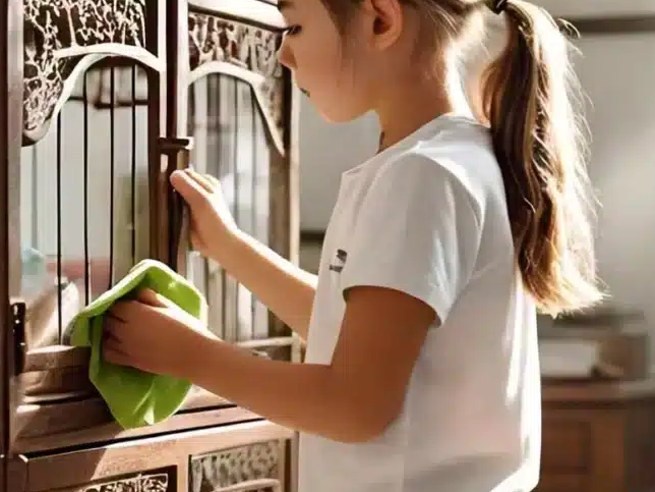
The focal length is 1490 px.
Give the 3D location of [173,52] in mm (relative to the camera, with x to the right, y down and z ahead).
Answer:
(-148, -185, 1423)

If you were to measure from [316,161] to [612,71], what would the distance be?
0.54m

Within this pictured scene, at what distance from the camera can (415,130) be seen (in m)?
1.29

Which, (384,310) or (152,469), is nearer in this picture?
(384,310)

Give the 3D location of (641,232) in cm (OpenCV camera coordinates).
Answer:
(53, -2, 254)

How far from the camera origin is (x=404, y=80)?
4.26 feet

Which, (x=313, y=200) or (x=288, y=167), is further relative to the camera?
(x=313, y=200)

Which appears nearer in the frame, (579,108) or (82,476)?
(82,476)

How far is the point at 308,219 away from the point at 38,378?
4.72 ft

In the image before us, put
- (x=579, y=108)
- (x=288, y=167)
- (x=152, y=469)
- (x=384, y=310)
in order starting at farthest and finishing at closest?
(x=579, y=108) → (x=288, y=167) → (x=152, y=469) → (x=384, y=310)

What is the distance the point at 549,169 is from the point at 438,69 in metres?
0.13

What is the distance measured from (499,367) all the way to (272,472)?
48 centimetres

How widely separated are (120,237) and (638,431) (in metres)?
1.00

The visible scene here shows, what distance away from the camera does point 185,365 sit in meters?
1.27

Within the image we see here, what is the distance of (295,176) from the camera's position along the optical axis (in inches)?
66.3

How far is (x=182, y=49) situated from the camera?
1434 millimetres

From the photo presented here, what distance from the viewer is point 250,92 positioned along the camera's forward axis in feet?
5.36

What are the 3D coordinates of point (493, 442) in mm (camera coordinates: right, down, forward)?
(139, 165, 1249)

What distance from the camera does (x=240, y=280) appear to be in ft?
4.88

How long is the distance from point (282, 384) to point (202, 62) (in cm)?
42

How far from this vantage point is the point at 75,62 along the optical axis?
132cm

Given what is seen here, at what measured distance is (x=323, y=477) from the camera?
126 centimetres

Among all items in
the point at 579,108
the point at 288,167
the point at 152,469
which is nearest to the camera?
the point at 152,469
